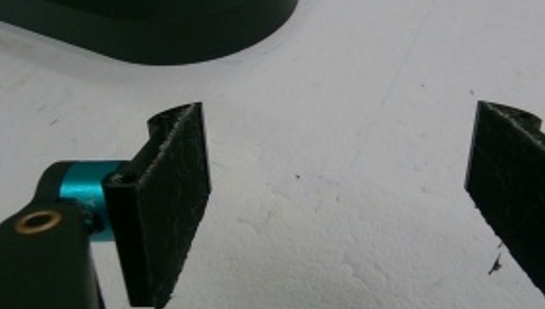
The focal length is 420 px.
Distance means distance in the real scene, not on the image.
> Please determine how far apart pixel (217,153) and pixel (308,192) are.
4.8cm
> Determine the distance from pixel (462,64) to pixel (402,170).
8.8cm
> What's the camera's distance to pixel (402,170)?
18.5cm
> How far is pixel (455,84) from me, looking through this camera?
21.9cm
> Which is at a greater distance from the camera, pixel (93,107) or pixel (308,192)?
pixel (93,107)
